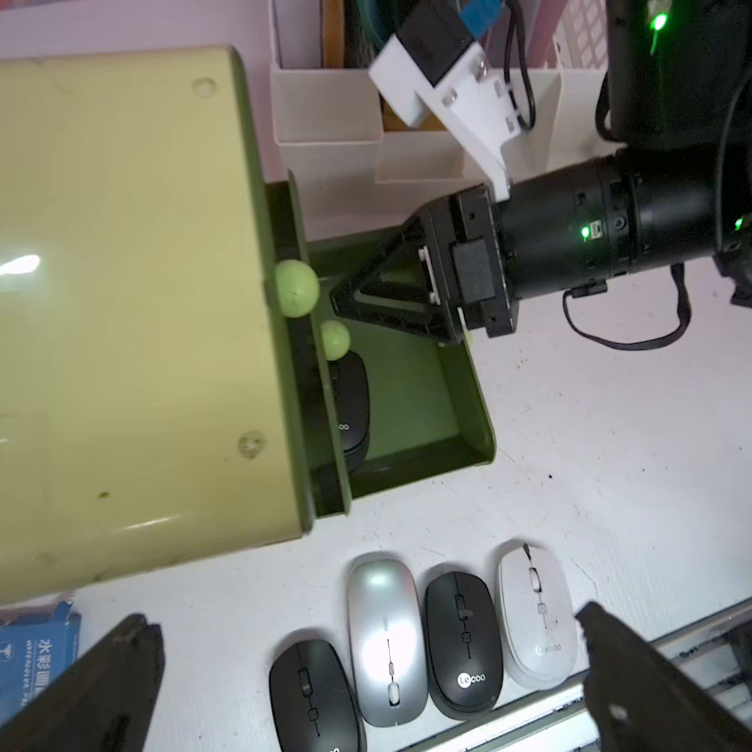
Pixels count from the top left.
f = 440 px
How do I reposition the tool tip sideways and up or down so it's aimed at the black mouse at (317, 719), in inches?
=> left by 1.3 inches, then down by 9.7 inches
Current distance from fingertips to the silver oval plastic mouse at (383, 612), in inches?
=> around 10.5 inches
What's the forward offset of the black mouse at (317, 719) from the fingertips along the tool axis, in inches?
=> around 4.7 inches
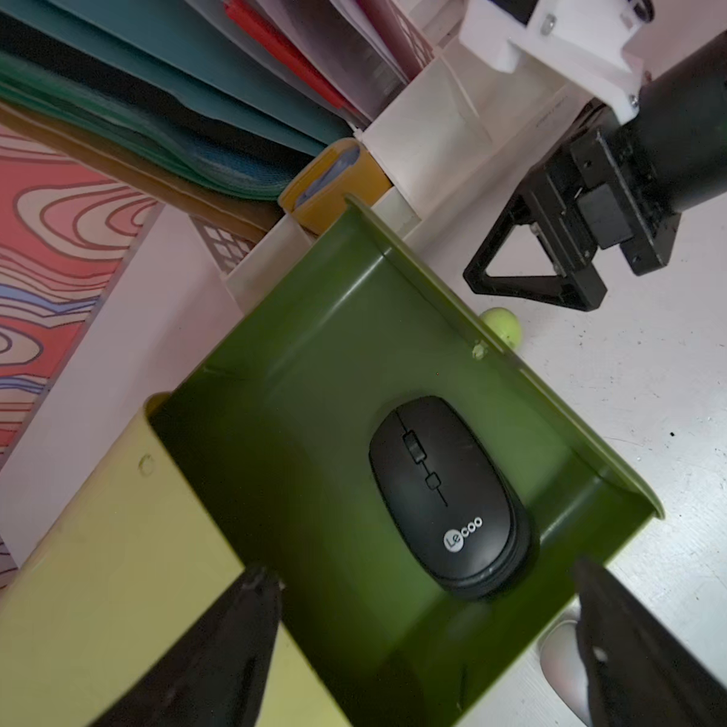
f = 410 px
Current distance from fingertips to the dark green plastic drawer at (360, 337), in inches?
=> around 6.6 inches
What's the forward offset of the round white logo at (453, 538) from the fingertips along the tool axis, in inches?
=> around 2.8 inches
